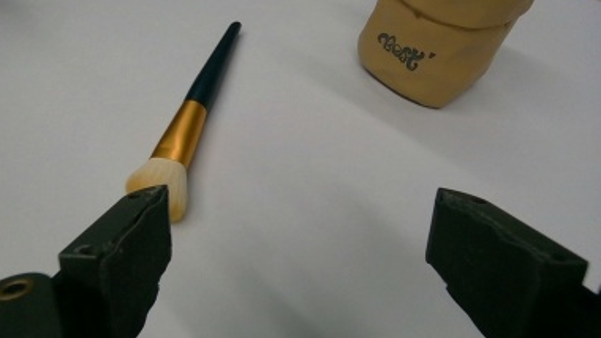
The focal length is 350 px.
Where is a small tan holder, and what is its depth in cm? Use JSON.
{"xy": [437, 30], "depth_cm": 18.5}
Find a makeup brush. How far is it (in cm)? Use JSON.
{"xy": [163, 169], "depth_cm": 18.3}
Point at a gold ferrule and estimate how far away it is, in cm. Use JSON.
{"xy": [176, 147], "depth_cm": 19.5}
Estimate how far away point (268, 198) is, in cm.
18.8
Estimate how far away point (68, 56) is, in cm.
27.2
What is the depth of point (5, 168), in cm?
21.3
